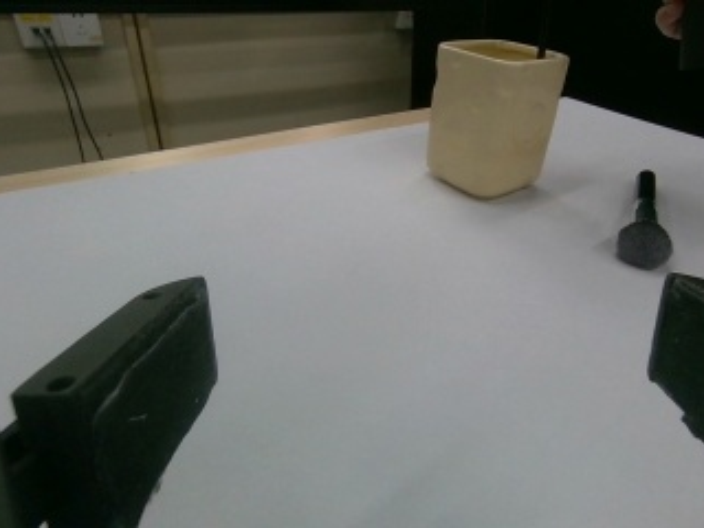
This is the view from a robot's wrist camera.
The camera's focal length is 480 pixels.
Operator: Report the depth value at the spot at pixel (x=401, y=71).
Robot: 5.9 feet.
Operator: Does the camera see the spot at pixel (x=71, y=93) from a shorter distance than the spot at pixel (x=386, y=80)? True or false?
Robot: True.
Operator: For the log: distance between the spot at pixel (x=606, y=49) and the spot at pixel (x=71, y=93)?
Robot: 4.3 feet.
